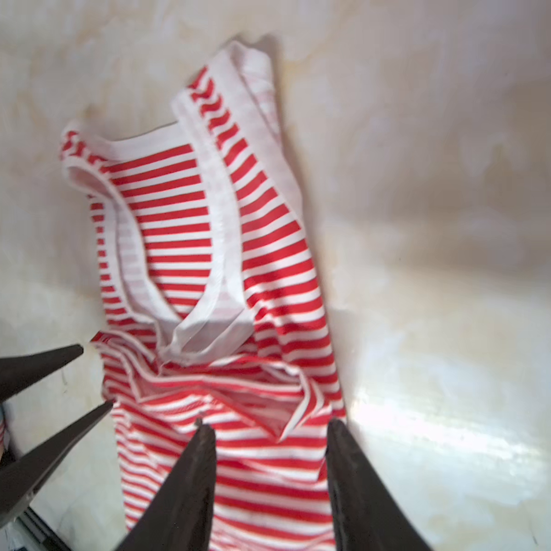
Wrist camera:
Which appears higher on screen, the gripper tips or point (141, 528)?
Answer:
The gripper tips.
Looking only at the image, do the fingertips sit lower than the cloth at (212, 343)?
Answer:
Yes.
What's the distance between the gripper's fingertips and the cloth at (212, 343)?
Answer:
0.11 m.
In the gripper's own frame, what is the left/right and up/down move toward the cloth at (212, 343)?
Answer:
Left by 0.03 m, then down by 0.04 m.
